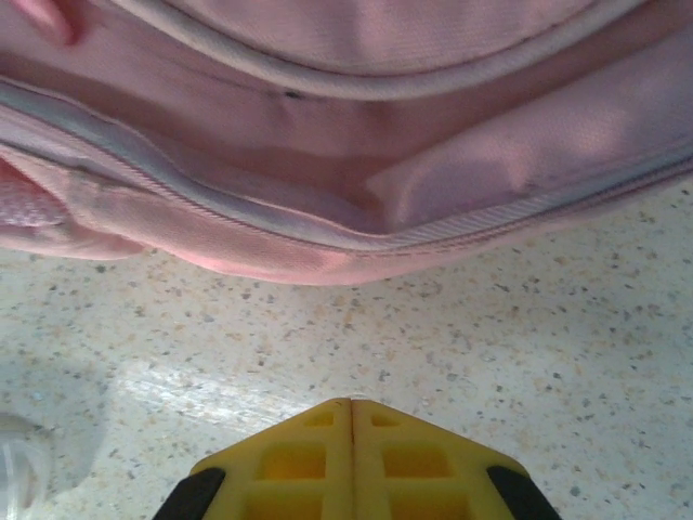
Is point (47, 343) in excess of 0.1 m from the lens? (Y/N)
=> Y
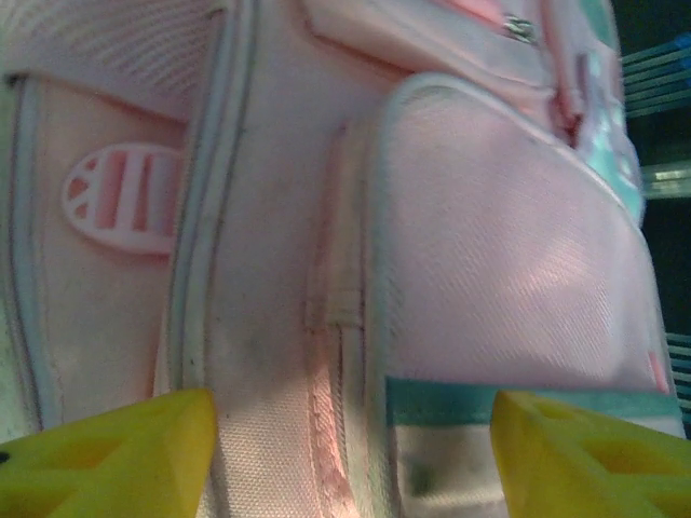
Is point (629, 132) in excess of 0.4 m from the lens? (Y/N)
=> Y
